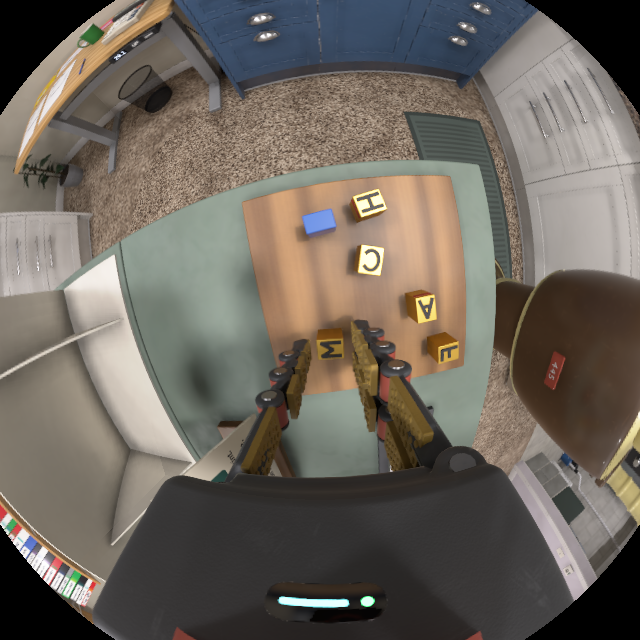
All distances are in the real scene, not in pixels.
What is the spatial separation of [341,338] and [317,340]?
0.76 inches

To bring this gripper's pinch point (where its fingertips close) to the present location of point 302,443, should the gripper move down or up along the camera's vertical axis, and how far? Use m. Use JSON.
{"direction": "down", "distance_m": 0.128}

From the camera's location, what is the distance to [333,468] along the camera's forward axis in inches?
10.77

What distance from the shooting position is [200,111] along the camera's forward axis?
76.7 centimetres

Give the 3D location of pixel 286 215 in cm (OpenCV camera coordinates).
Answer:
(-2.9, -9.1, 18.3)

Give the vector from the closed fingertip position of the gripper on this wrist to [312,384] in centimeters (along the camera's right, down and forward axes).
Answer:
(-1.6, 3.7, 6.0)

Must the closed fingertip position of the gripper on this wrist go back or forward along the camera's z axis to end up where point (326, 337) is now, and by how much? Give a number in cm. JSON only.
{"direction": "forward", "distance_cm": 2.0}

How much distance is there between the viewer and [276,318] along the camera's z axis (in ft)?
0.68

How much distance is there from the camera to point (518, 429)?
1268mm

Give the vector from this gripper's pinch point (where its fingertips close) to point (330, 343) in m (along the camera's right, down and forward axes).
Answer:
(0.000, -0.010, 0.016)

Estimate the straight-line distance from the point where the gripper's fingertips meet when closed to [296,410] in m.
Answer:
0.06

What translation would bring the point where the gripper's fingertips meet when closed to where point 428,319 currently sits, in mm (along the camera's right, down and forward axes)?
(81, -29, 9)

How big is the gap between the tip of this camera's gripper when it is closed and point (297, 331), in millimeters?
57

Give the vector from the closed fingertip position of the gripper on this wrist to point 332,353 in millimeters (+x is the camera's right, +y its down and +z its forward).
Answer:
(2, -1, 19)

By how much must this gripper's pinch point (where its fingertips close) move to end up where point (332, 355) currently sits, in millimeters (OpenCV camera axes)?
(2, 1, 18)

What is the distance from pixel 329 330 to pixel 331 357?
28 mm

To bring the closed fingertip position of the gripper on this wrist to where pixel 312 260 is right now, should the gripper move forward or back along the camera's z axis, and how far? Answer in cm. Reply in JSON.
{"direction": "forward", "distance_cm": 2.7}

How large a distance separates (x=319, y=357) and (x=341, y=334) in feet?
0.09

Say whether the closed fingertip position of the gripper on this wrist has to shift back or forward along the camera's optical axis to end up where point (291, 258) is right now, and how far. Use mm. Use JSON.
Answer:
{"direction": "forward", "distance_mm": 27}

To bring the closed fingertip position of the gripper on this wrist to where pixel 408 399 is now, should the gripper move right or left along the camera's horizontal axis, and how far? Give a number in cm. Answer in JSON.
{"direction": "right", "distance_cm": 2.3}
